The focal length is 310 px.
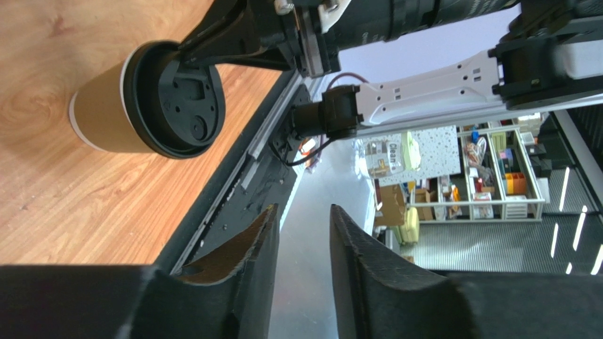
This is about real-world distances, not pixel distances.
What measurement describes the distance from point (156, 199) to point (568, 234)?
500.0 cm

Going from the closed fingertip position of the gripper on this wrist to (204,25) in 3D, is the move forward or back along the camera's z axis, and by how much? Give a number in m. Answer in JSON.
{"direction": "forward", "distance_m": 0.037}

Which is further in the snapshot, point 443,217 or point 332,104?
point 443,217

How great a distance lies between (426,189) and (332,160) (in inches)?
159.88

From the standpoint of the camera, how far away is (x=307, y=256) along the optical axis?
59.1 cm

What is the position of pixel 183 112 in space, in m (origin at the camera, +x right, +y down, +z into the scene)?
(-0.089, -0.044, 0.222)

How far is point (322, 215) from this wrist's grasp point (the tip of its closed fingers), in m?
0.531

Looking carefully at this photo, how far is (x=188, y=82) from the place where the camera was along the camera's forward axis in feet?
0.752

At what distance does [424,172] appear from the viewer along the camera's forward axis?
8.955 ft

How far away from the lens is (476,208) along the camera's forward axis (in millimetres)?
4164

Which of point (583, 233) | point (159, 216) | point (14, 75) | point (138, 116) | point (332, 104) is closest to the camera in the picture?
point (138, 116)

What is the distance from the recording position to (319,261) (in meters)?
0.637

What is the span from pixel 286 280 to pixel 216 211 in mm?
198

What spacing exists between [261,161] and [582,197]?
5.055 meters

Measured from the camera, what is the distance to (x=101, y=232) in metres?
0.265

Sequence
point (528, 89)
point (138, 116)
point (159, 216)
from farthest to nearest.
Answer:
point (528, 89), point (159, 216), point (138, 116)

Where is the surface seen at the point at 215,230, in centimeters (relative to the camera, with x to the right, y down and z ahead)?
(-11.5, 7.4, 38.6)

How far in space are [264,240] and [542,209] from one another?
16.587 ft

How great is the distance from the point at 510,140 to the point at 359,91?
4.676 m

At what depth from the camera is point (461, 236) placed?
4.212 metres

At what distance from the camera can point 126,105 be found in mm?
198

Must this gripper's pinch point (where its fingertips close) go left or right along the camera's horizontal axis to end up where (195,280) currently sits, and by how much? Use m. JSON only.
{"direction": "left", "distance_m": 0.022}

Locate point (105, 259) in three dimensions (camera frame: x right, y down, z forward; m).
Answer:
(-0.176, 0.076, 0.266)

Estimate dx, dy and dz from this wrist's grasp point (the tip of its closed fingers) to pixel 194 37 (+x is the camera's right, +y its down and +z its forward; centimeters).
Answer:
(-7.1, -10.6, 4.8)

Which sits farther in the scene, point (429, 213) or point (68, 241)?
point (429, 213)

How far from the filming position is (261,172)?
1.591 ft

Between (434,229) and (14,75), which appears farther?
(434,229)
